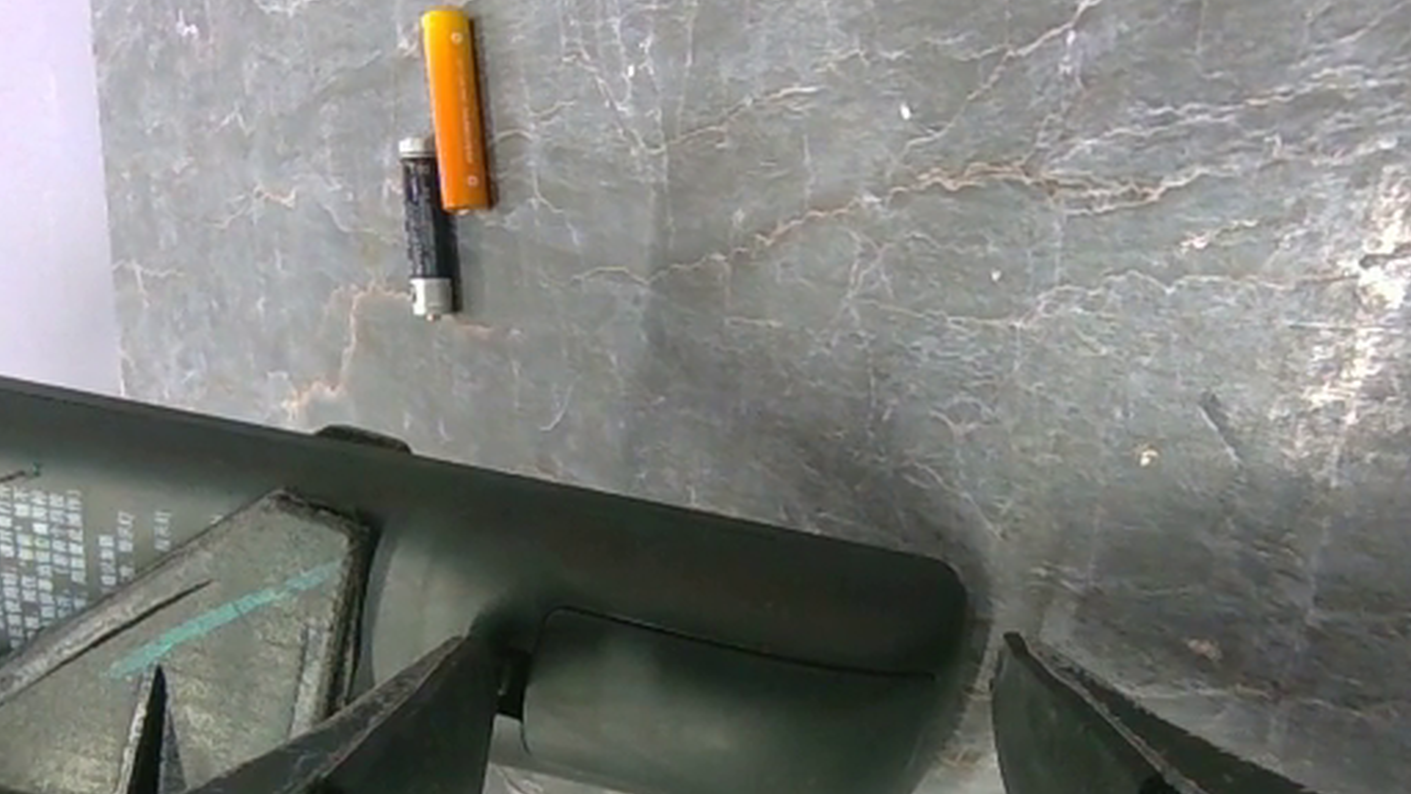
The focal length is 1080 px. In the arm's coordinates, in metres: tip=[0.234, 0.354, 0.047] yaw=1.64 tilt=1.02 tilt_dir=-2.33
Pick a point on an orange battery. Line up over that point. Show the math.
Orange battery: pixel (450, 67)
Going straight down, the gripper lands at: (739, 663)
Gap right in the image: about -0.125 m
Gap up in the image: about 0.102 m
Image right, in the arm's axes = (cos(yaw), sin(yaw)) = (cos(1.64), sin(1.64)) = (-0.069, 0.998)
Image up, in the arm's axes = (-sin(yaw), cos(yaw)) = (-0.998, -0.069)
Move = gap right * image right + gap up * image up = -0.125 * (-0.069, 0.998) + 0.102 * (-0.998, -0.069) = (-0.093, -0.132) m
Target = tip + move = (0.234, 0.354) + (-0.093, -0.132) = (0.141, 0.222) m
Length of the move = sqrt((-0.093)^2 + (-0.132)^2) = 0.161 m
Already lined up (within 0.02 m)? 0.161 >= 0.02, so no
